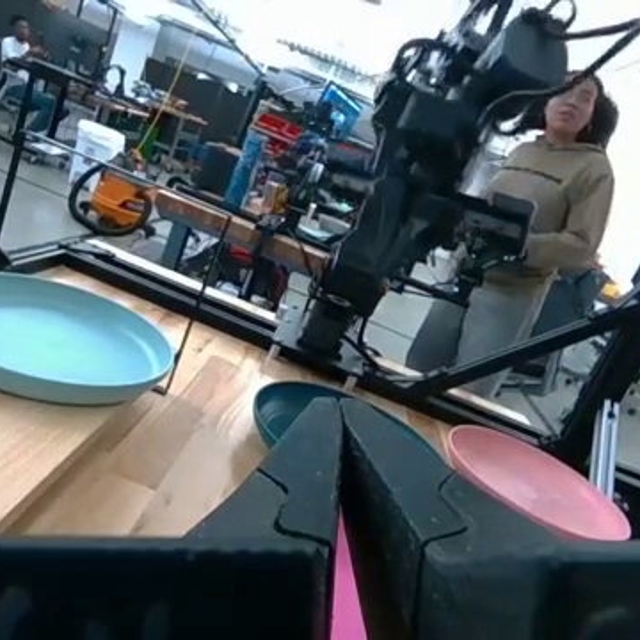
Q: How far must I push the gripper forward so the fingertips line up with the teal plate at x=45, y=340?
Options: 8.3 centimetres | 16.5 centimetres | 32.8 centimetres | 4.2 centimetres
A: 32.8 centimetres
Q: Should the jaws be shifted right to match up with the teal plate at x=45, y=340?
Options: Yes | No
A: No
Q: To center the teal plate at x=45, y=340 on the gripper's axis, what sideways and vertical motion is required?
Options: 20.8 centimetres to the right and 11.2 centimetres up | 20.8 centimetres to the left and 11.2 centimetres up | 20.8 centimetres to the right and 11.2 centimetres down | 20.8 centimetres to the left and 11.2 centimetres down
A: 20.8 centimetres to the left and 11.2 centimetres down
